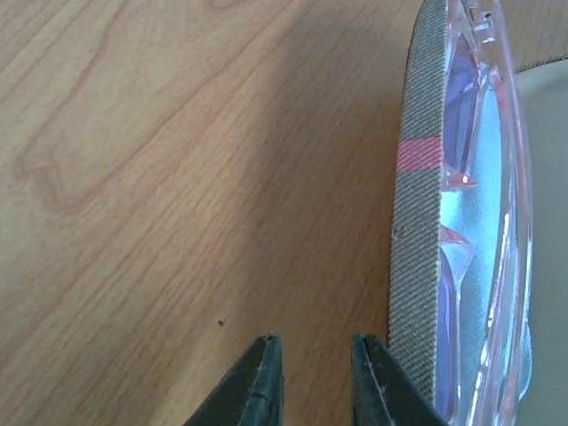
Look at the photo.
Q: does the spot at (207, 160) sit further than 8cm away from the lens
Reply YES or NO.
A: YES.
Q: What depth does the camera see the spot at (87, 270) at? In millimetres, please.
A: About 130mm.
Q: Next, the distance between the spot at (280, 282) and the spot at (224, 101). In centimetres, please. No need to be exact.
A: About 7cm.
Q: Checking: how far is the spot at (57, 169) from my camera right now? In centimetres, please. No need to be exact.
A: About 14cm.
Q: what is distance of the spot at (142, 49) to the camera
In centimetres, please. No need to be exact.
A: About 15cm.
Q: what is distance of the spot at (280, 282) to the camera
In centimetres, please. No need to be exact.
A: About 14cm.
